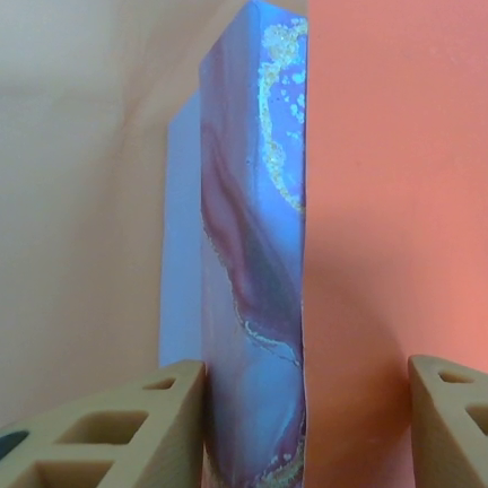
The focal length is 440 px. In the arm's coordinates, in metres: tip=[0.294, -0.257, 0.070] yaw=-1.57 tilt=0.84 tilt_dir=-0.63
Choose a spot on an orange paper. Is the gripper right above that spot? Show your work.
Orange paper: at (471, 232)
Spot straight below the gripper: (304, 379)
Error right in the picture ≈ 0.034 m
Error up in the picture ≈ 0.032 m
Picture right, in the arm's axes = (cos(yaw), sin(yaw)) = (cos(-1.57), sin(-1.57)) = (0.001, -1.000)
Picture up, in the arm's axes = (-sin(yaw), cos(yaw)) = (1.000, 0.001)
Move = error right × picture right + error up × picture up = 0.034 × (0.001, -1.000) + 0.032 × (1.000, 0.001) = (0.032, -0.034) m
Target = tip + move = (0.294, -0.257) + (0.032, -0.034) = (0.326, -0.291) m
Length of the move = √(0.032² + (-0.034)²) = 0.047 m
Lined up (within 0.02 m)? 0.047 ≥ 0.02, so no
